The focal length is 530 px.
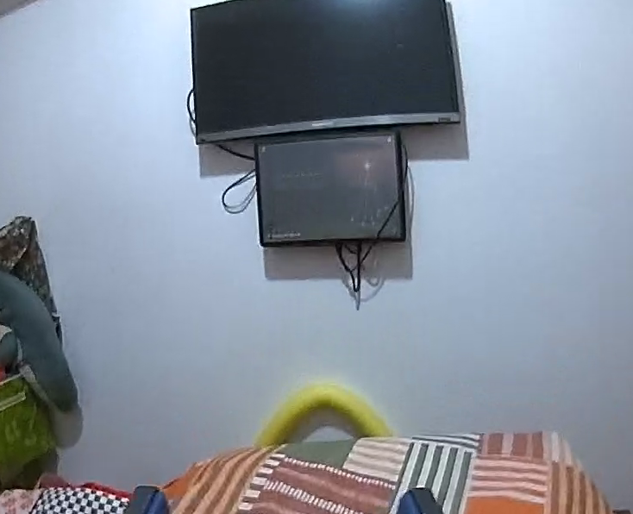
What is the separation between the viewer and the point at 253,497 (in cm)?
66.1

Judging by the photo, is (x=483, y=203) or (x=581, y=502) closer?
(x=581, y=502)

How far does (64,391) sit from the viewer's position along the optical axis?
154.5cm

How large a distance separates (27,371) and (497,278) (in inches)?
57.71

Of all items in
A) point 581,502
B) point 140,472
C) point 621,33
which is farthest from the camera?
point 140,472

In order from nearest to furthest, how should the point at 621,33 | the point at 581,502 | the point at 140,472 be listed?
the point at 581,502, the point at 621,33, the point at 140,472

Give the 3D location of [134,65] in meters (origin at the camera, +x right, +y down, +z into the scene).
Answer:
(-0.563, -0.642, 1.575)

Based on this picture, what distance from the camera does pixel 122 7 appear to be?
1.58 meters

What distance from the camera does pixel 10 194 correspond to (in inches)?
66.26

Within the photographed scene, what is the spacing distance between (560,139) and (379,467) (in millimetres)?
1060

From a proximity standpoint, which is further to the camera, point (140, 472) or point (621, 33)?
point (140, 472)

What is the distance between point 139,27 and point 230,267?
86.3 cm

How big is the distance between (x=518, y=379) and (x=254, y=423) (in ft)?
2.59

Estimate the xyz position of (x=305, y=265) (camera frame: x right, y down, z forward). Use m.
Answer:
(-0.030, 0.023, 1.491)

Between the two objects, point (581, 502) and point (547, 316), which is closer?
point (581, 502)

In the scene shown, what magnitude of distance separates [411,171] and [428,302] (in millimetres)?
358

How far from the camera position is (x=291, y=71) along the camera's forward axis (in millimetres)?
1406

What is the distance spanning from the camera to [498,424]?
139.7 cm

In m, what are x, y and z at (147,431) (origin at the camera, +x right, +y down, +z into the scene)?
(-0.551, 0.556, 1.605)

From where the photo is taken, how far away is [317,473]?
714mm

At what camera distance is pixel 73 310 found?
164.3 centimetres

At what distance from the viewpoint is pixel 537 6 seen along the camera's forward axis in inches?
52.59

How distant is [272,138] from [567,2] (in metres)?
0.97
